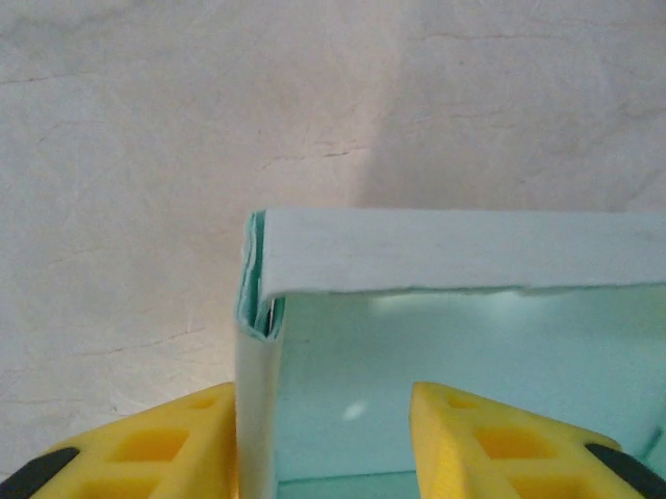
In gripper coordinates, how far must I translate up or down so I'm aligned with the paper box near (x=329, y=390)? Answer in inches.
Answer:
down: 1.2 inches
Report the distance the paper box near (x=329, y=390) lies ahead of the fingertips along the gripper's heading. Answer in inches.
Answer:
approximately 1.3 inches
